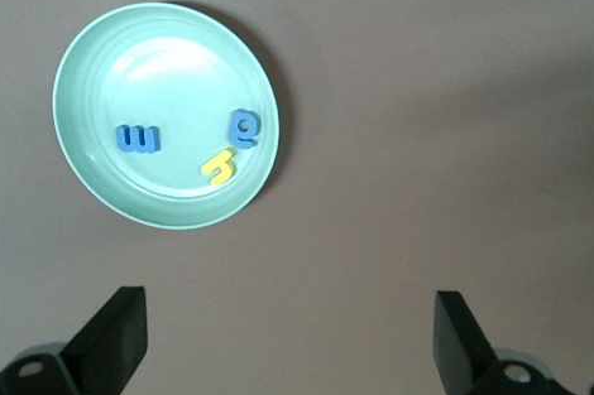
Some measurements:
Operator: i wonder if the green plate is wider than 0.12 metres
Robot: yes
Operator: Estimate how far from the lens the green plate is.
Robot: 0.432 metres
